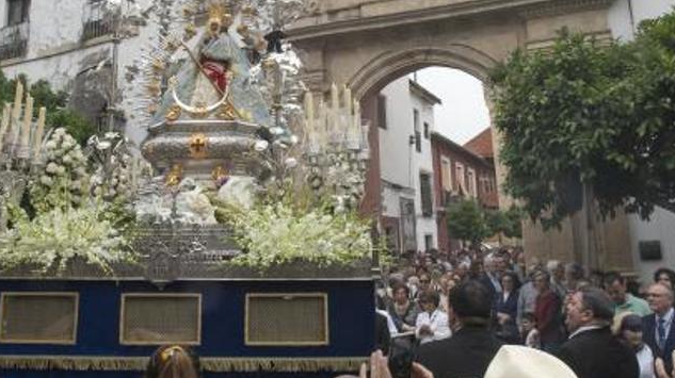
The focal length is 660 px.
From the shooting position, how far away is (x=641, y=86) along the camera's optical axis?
824 cm

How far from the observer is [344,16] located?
1423 centimetres

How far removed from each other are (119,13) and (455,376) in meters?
4.98

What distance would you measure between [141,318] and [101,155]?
2.83 meters

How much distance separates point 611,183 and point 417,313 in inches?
126

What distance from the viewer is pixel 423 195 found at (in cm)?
2663

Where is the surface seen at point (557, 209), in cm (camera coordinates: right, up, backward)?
(320, -28, -976)

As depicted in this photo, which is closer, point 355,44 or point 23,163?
point 23,163

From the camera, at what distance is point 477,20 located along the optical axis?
13.2m

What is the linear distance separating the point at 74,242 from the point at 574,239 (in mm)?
9610

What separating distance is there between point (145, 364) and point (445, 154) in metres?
28.0

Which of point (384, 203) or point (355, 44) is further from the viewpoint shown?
point (384, 203)

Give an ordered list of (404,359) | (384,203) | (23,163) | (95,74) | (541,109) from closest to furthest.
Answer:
(404,359), (23,163), (541,109), (95,74), (384,203)

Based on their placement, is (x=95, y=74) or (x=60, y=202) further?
(x=95, y=74)

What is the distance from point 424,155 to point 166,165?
21.7 m

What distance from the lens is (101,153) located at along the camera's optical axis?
678 cm

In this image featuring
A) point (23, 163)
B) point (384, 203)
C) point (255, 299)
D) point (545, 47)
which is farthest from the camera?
point (384, 203)

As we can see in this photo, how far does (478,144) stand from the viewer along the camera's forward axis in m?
48.7

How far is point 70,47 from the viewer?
16995 mm

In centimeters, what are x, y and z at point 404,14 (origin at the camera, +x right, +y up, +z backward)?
(136, 360, -1333)

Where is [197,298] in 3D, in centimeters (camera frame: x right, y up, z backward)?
(-95, -73, -447)

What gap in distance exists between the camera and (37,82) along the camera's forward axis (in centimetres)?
1605

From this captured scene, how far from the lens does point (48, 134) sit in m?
5.93
